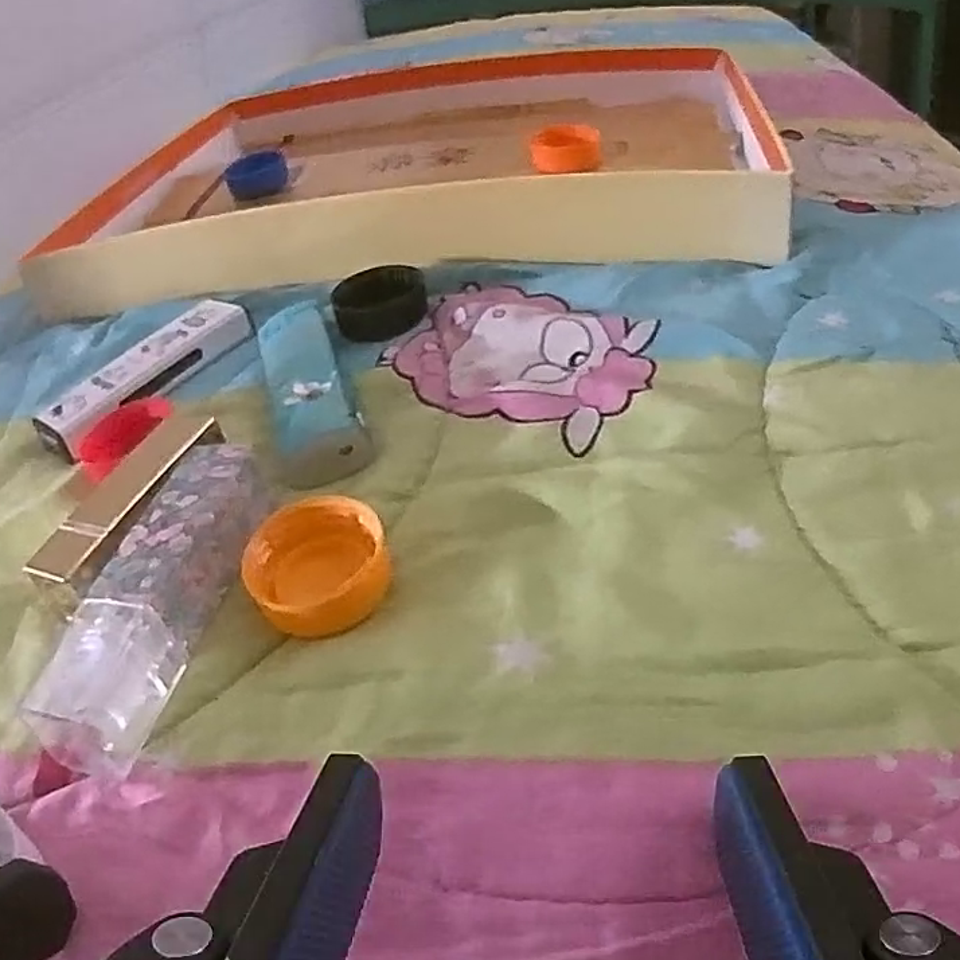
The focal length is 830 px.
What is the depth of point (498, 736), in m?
0.141
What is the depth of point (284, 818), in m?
0.134
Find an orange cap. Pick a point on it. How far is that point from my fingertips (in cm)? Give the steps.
Where the fingertips would meet: pixel (559, 787), depth ≈ 12.9 cm
Orange cap: pixel (317, 557), depth ≈ 17.0 cm
Forward = object depth − fingertip depth = 17.0 − 12.9 = 4.1 cm
Right of the fingertips ≈ -5.1 cm
Down from the fingertips ≈ -3.7 cm
Straight-line distance = √(forward² + right² + down²) = √(4.1² + (-5.1)² + (-3.7)²) = 7.5 cm
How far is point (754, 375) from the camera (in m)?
0.212
